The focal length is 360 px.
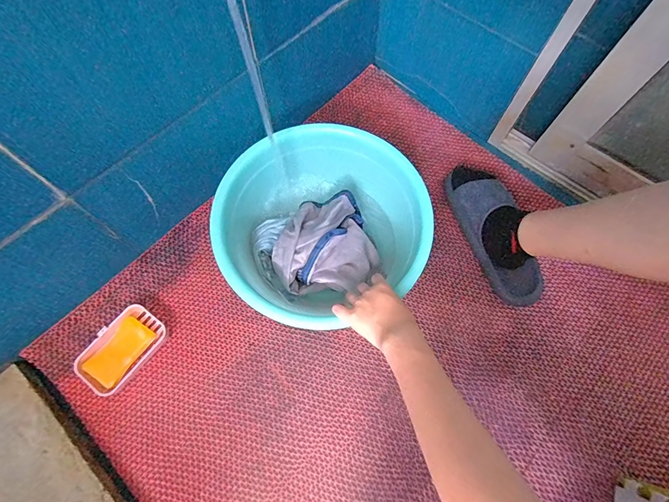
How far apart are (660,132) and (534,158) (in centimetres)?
19.3

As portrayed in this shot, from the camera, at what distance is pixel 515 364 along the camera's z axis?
0.60 meters

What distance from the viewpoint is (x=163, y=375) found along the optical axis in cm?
58.7

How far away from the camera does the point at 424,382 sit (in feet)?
1.13

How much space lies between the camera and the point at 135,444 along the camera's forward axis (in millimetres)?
550

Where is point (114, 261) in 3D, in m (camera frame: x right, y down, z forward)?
(-0.382, 0.018, 0.626)

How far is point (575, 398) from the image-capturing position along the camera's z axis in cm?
57.9

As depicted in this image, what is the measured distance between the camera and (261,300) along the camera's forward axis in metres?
0.50

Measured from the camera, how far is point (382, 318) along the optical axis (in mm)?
446

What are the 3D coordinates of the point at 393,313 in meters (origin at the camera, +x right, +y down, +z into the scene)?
(0.072, 0.076, 0.442)

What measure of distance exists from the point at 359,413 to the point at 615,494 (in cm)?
38.9

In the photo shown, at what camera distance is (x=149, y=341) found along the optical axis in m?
0.59

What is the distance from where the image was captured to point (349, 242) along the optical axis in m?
0.59

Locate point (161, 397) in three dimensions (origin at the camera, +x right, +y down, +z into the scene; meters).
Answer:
(-0.276, 0.234, 0.575)

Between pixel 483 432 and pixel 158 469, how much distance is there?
48.3 centimetres

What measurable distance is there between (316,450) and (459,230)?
45.2 cm

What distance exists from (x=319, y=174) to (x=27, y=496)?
0.64 m

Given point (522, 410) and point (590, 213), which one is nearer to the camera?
point (590, 213)

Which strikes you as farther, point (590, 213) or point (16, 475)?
point (16, 475)

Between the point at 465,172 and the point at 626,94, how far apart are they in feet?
0.85

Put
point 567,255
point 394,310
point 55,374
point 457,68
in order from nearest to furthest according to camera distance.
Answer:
1. point 394,310
2. point 567,255
3. point 55,374
4. point 457,68

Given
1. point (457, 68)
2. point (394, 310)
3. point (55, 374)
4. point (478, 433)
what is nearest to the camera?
point (478, 433)

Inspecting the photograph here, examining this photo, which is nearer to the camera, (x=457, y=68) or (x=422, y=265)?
(x=422, y=265)
